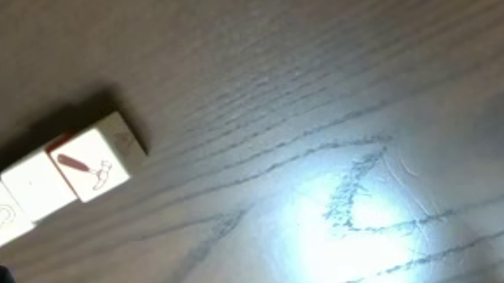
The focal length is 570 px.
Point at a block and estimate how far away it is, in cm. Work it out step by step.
Pixel: (98, 158)
Opposite edges: (67, 177), (133, 138)
Apparent size = √((133 − 67)² + (177 − 138)²) = 77 px
Actual size ≈ 3.7 cm
Distance from the camera = focal length × actual size / apparent size = 570 × 3.7 / 77 = 27.4 cm
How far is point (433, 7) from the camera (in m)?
0.27
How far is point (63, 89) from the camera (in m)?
0.30
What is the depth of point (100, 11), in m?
0.28
